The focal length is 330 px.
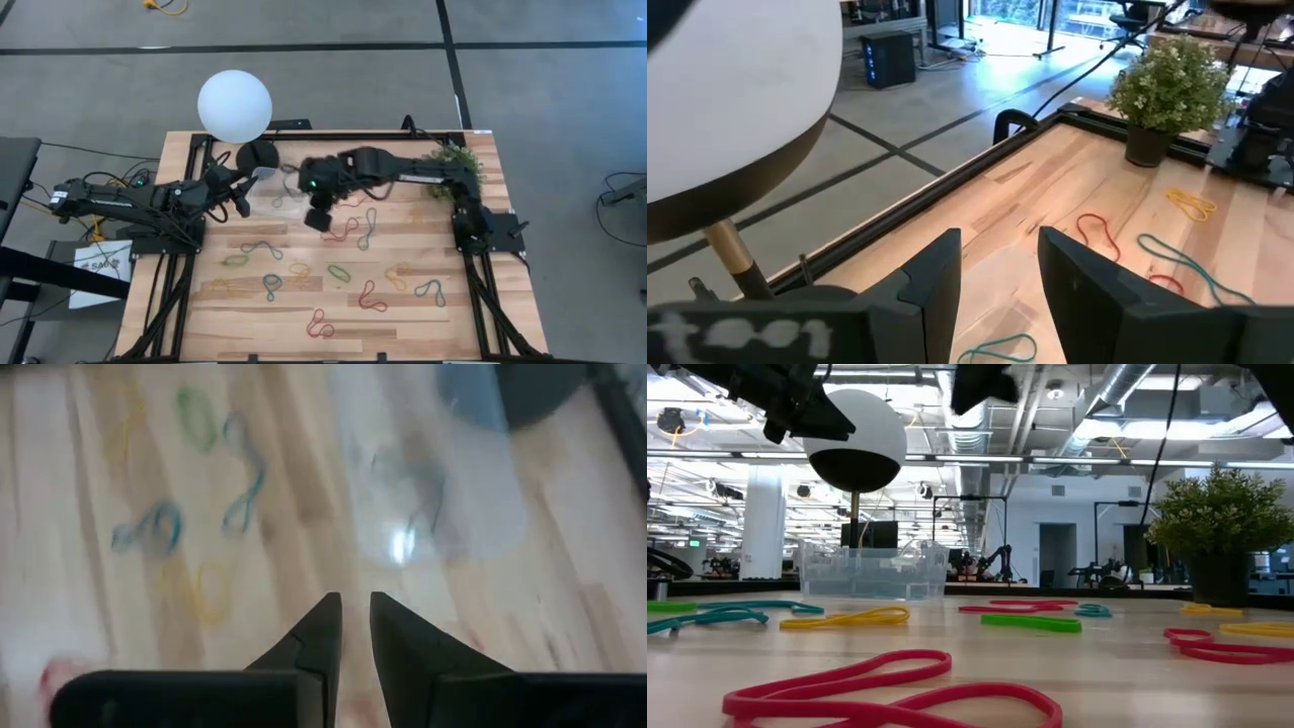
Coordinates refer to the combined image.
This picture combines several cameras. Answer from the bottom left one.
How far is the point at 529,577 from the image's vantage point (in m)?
0.339

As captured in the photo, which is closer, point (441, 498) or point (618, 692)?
point (618, 692)

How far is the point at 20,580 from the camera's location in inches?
13.99

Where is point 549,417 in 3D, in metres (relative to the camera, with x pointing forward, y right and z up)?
(0.363, 0.250, 0.146)

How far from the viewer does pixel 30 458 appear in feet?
1.236

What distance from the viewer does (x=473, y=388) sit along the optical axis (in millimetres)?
351

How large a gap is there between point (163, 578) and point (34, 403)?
0.881 feet

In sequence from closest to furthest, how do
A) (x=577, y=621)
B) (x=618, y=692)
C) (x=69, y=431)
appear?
(x=618, y=692) → (x=577, y=621) → (x=69, y=431)

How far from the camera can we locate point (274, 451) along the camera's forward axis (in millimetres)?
369

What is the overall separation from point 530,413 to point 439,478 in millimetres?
111

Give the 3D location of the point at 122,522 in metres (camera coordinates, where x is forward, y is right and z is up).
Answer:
(0.362, -0.224, 0.028)

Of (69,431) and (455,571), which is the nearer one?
(455,571)

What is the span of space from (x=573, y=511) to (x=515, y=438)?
3.90 inches

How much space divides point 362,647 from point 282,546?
134mm

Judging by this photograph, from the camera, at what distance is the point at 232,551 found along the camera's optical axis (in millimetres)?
354

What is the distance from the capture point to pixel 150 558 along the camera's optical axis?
1.165ft

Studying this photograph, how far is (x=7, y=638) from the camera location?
1.136 ft
